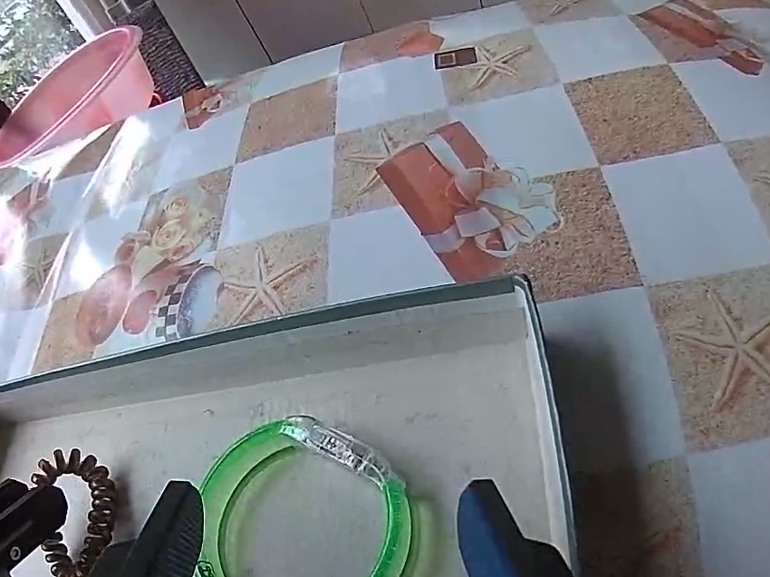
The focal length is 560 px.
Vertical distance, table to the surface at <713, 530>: 0 millimeters
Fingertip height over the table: 55 millimeters
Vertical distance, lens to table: 176 millimeters
